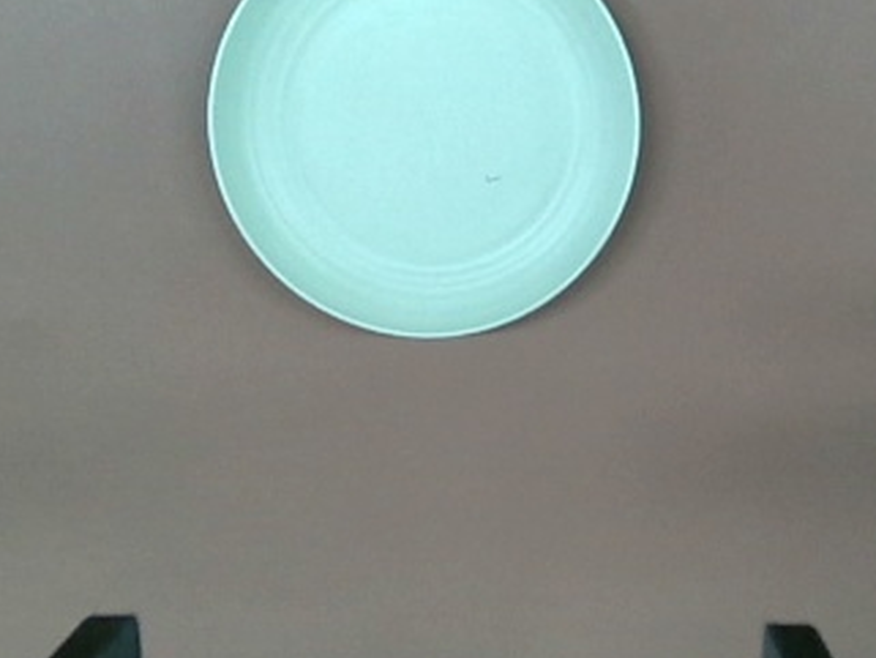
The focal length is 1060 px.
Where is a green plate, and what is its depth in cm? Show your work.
Location: (424, 94)
Edge pixels: (208, 121), (639, 121)
Size in the image = 639 − 208 = 431 px
Actual size ≈ 22.7 cm
Depth = focal length × actual size ÷ size in the image = 1060 × 22.7 ÷ 431 = 55.8 cm
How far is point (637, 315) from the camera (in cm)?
59.2
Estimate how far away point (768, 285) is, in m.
0.587
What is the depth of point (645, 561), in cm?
61.9
